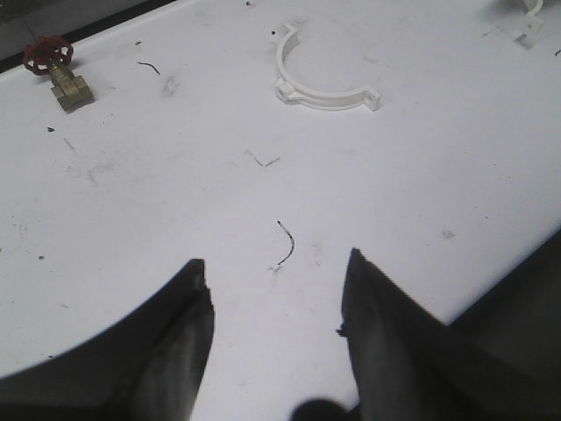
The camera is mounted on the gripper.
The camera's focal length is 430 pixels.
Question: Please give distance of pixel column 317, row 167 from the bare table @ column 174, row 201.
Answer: approx. 13.9cm

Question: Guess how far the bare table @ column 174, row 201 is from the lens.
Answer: approx. 39.8cm

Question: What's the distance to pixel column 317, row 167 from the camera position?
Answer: approx. 41.7cm

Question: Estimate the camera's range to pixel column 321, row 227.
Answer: approx. 38.2cm

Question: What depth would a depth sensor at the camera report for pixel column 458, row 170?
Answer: approx. 41.2cm

